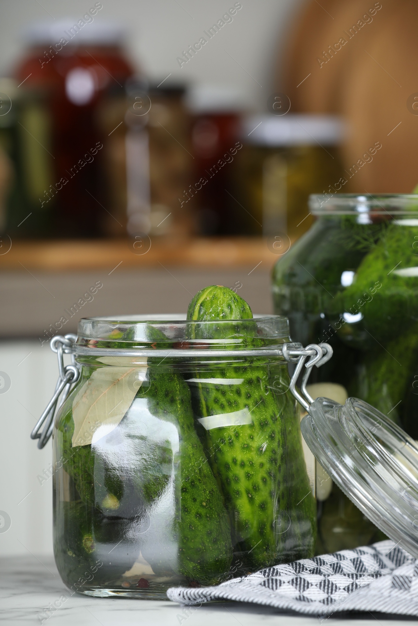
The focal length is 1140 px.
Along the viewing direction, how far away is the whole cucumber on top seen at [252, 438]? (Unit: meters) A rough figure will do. about 0.47 m
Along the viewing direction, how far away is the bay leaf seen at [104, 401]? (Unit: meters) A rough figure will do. about 0.47 m
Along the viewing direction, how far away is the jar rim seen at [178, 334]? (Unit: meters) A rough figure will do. about 0.47 m
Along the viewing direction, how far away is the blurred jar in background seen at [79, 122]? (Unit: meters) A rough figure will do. about 1.13 m
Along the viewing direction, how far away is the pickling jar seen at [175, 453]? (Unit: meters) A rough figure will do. about 0.46 m
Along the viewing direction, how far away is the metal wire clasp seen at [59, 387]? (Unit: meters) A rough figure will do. about 0.51 m
